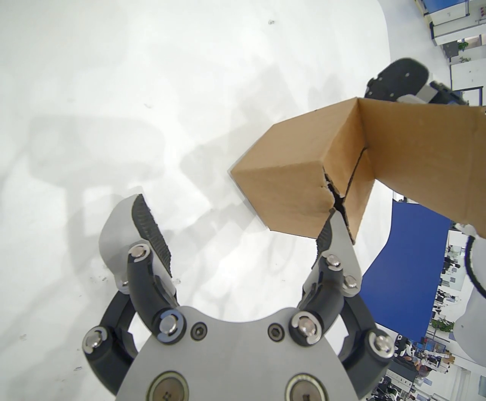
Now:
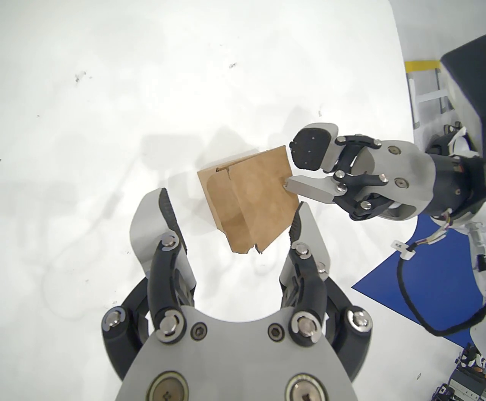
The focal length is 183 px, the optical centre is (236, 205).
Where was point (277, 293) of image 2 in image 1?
hidden
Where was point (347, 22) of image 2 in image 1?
[361, 24]
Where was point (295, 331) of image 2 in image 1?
on the gripper
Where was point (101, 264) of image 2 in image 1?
[51, 303]
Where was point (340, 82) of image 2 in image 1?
[354, 81]
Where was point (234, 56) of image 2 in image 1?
[274, 12]
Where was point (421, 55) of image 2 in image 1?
hidden
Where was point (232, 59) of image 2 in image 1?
[271, 14]
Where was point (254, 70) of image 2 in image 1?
[291, 38]
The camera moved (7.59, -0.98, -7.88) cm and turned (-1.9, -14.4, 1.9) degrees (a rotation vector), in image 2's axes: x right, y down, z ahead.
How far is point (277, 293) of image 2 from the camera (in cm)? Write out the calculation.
In image 1: hidden, so can't triangulate
Depth by eye ≈ 30.8 cm
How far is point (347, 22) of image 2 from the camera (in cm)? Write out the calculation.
In image 1: (361, 24)
Lens distortion: too large to triangulate
Depth by eye ≈ 29.6 cm
